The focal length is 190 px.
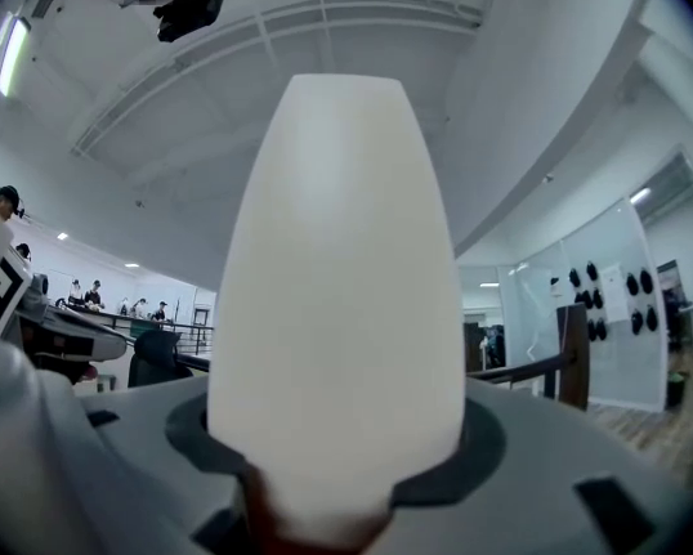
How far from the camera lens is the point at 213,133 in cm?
190.0

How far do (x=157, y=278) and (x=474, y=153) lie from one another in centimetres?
779.5

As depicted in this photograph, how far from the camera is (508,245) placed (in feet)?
10.146

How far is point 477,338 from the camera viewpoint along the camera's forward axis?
6.774 feet

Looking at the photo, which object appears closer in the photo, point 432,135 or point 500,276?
point 432,135

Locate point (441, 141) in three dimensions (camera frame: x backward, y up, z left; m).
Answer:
(-2.071, 1.747, -1.256)

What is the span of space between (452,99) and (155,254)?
5841 mm

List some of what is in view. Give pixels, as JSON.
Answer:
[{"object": "folder", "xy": [334, 295]}]

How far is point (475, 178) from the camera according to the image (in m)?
1.590

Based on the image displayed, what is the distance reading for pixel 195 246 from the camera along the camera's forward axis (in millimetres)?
4206

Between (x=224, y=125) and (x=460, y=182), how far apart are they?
9.834 ft

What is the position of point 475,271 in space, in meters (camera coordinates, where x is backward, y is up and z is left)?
(-3.886, 0.114, -2.846)

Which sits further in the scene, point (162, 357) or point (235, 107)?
point (235, 107)

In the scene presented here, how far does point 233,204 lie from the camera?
3449 mm

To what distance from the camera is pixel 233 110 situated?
64.92 inches

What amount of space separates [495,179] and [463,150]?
0.639 m

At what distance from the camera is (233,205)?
11.440ft
